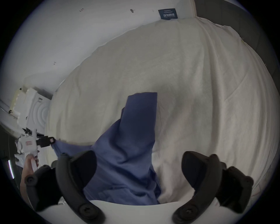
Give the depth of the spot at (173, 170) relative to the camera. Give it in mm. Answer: The depth is 121 millimeters.
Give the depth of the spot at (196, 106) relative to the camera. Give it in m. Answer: Around 0.136 meters.
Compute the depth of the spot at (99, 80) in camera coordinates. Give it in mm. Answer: About 274 millimeters.
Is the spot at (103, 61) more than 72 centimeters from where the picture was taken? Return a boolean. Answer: false
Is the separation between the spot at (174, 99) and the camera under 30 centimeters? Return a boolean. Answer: true
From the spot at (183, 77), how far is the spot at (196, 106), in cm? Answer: Around 7.3 centimeters.
